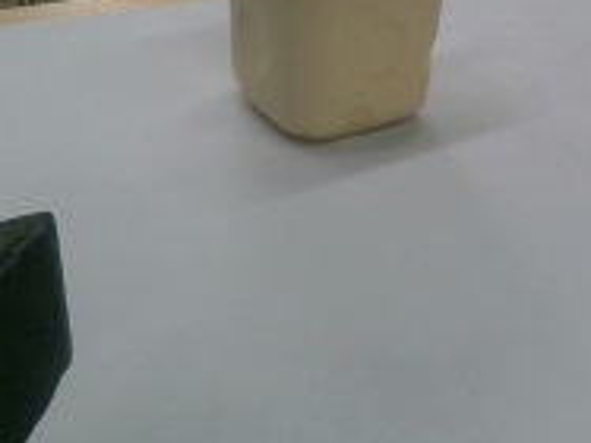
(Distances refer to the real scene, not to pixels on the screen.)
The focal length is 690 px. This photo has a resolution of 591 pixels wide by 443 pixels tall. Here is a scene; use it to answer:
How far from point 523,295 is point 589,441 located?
2.35 inches

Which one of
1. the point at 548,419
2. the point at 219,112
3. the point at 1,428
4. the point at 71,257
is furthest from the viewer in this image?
the point at 219,112

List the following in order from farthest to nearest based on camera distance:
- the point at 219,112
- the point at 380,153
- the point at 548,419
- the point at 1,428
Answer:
the point at 219,112
the point at 380,153
the point at 548,419
the point at 1,428

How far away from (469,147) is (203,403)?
0.607ft

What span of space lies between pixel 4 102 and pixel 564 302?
0.910 feet

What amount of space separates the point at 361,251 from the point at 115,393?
10.2 cm

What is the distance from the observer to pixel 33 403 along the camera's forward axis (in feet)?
0.273

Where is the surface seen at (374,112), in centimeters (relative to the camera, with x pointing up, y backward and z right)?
(5.1, -31.9, 3.7)

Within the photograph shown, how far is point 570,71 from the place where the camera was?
1.292 ft

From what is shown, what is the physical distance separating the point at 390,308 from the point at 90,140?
166 millimetres

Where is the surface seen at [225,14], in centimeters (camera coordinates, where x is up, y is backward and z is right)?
(13.7, -45.1, -4.6)

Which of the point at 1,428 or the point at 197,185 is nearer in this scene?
the point at 1,428

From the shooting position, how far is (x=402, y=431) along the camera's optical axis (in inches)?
7.72

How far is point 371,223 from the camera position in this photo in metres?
0.273

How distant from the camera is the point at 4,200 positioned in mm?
281

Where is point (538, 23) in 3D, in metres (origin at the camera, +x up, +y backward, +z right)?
(0.134, -0.454, 0.165)

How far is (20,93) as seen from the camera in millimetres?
355

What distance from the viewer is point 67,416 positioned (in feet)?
0.653

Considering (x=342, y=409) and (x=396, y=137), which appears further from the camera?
(x=396, y=137)

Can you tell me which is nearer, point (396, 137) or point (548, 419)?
point (548, 419)

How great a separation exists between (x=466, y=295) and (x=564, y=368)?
41 mm

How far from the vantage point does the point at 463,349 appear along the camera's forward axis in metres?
0.221

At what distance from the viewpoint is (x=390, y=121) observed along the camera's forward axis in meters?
0.330
